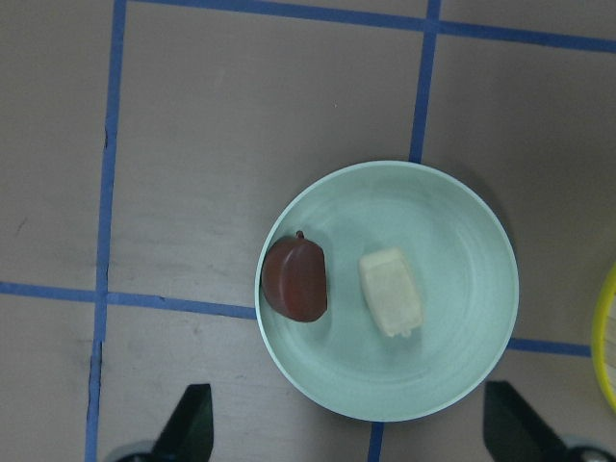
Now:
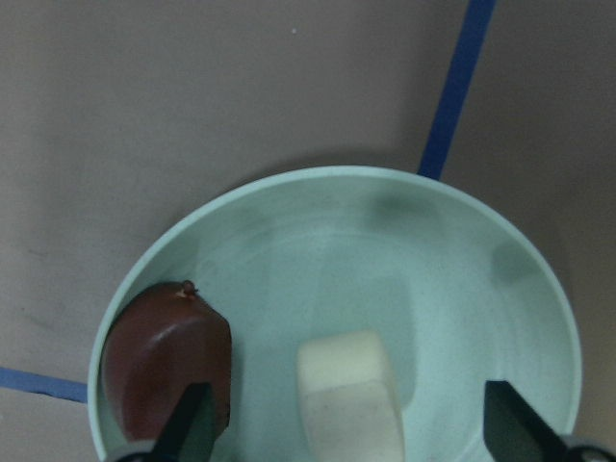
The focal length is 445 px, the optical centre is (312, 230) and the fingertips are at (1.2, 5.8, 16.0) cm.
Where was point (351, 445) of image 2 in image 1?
[392, 300]
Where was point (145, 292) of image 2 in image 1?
[277, 241]
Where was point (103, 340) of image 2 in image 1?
[260, 267]
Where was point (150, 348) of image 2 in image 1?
[288, 260]
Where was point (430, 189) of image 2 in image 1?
[412, 168]
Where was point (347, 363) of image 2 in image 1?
[383, 255]
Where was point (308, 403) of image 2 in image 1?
[366, 276]
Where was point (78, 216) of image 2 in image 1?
[238, 210]
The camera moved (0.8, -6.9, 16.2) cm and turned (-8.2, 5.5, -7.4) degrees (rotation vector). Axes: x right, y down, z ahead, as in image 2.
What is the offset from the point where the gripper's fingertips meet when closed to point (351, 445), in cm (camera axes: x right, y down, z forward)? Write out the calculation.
Same point in image 1: (392, 300)
Lens distortion: small
Without the rotation = (392, 300) rotated by (8.2, -5.5, 7.4) degrees = (342, 242)
Disparity in y = 242 - 445 = -203 px
Pixels from centre = 242 - 230 = 12 px
Depth = (focal length * move down - pixels from centre * move ahead) / disparity = (445 * (-6.9) - 12 * 16.2) / (-203) = (-3070.5 - 194.4) / (-203) = -3264.9 / (-203) = 16.1 cm
Right of the camera = (x - centre x) * depth / focal length = (351 - 312) * 16.1 / 445 = 1.4 cm
Down from the camera = (y - centre y) * depth / focal length = (445 - 230) * 16.1 / 445 = 7.8 cm
Offset = (right, down, depth) - fingertips = (1.4, 7.8, 16.1) - (1.2, 5.8, 16.0) = (0.2, 2.0, 0.1) cm
Between the fingers? no
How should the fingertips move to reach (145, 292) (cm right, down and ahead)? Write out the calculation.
Same point in image 1: (277, 241)
Lens distortion: small
Without the rotation = (277, 241) rotated by (8.2, -5.5, 7.4) degrees = (236, 169)
Disparity in y = 169 - 292 = -123 px
Pixels from centre = 169 - 230 = -61 px
Depth = (focal length * move down - pixels from centre * move ahead) / disparity = (445 * (-6.9) - (-61) * 16.2) / (-123) = (-3070.5 - (-988.2)) / (-123) = -2082.3 / (-123) = 16.9 cm
Right of the camera = (x - centre x) * depth / focal length = (145 - 312) * 16.9 / 445 = -6.3 cm
Down from the camera = (y - centre y) * depth / focal length = (292 - 230) * 16.9 / 445 = 2.4 cm
Offset = (right, down, depth) - fingertips = (-6.3, 2.4, 16.9) - (1.2, 5.8, 16.0) = (-7.5, -3.4, 0.9) cm
Between the fingers? no
